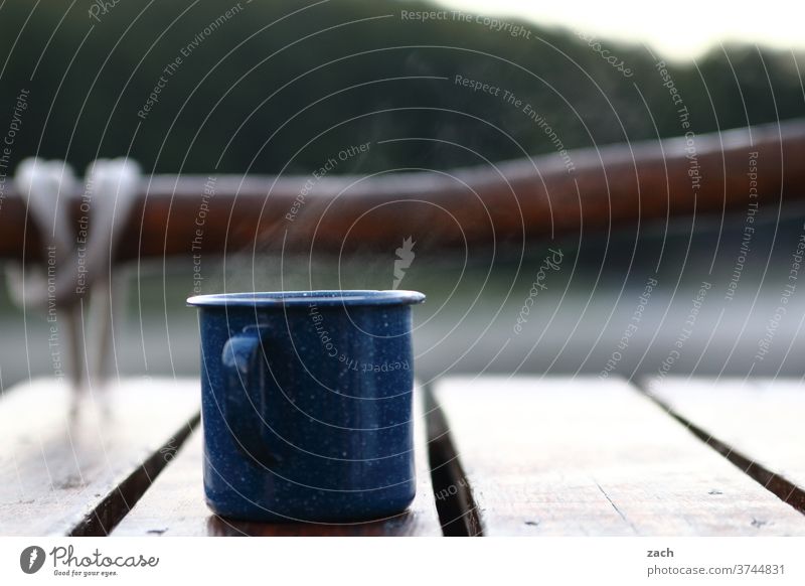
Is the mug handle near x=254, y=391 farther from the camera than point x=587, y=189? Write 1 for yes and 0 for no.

0

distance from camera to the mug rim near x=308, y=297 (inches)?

21.8 in from the camera.

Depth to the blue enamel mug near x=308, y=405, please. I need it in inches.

Looks like 20.3 in.

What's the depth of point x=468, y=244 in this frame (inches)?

That's 31.3 in.

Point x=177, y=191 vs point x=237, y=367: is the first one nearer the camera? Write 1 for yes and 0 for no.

0

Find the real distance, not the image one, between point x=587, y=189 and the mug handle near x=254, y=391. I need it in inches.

About 12.6 in apart.

